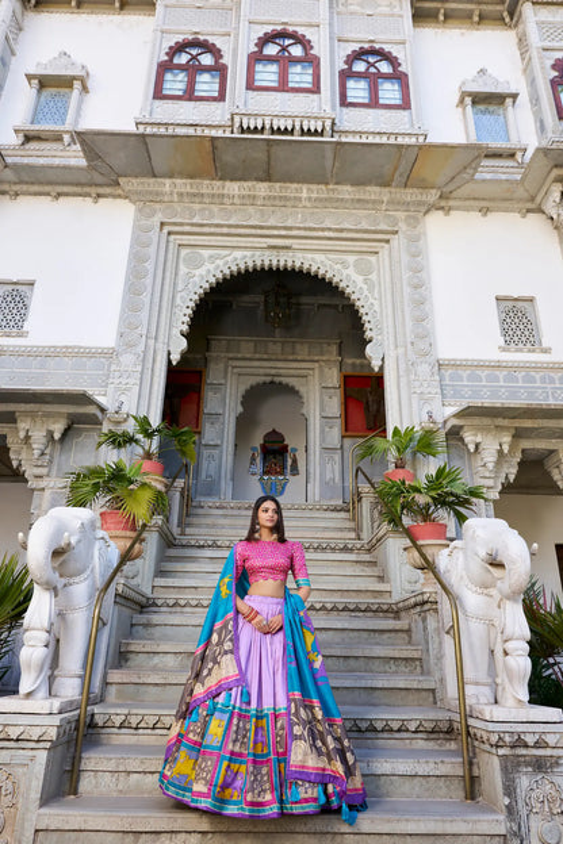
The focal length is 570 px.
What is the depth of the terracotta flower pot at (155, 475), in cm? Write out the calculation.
Edge pixels: (152, 459), (158, 490)
Real size: about 31.7 cm
Size in the image = sqrt((158 - 152)^2 + (490 - 459)^2) = 32 px
Depth = focal length * real size / size in the image = 570 * 31.7 / 32 = 564.7 cm
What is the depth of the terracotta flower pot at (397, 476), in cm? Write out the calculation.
Edge pixels: (384, 473), (414, 477)
Real size: about 32.2 cm
Size in the image = sqrt((414 - 384)^2 + (477 - 473)^2) = 30 px
Depth = focal length * real size / size in the image = 570 * 32.2 / 30 = 611.8 cm
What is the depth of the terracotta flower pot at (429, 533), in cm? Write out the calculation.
Edge pixels: (408, 530), (446, 528)
Real size: about 31.8 cm
Size in the image = sqrt((446 - 408)^2 + (530 - 528)^2) = 38 px
Depth = focal length * real size / size in the image = 570 * 31.8 / 38 = 477.0 cm
